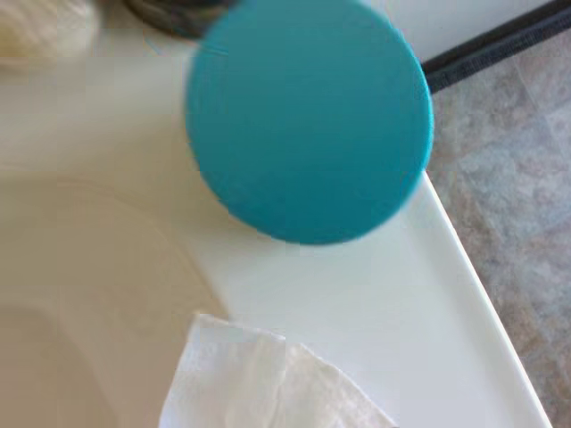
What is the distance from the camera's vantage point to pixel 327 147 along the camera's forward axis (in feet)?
0.53

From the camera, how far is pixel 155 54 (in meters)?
0.24

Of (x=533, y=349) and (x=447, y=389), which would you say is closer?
(x=447, y=389)

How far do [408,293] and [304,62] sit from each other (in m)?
0.12

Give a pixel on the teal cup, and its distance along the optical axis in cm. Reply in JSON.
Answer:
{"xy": [309, 117], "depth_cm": 15.9}

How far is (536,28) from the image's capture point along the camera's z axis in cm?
114.4

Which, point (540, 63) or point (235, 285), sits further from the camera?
point (540, 63)

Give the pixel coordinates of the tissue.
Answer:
(258,383)

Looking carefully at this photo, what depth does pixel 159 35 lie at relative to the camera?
0.776ft

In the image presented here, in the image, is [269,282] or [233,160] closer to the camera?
[233,160]

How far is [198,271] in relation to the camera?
0.23m

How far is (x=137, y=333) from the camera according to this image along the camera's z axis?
9.12 inches

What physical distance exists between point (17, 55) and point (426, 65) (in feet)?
3.39

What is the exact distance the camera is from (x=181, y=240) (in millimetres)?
234

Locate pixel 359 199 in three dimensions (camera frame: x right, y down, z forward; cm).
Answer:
(2.0, -0.5, 16.1)

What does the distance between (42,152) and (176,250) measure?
0.230ft

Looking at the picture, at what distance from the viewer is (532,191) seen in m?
1.14

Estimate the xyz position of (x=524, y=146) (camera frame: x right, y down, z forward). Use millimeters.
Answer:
(491, -150, 1146)

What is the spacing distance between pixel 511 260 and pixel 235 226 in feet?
3.36
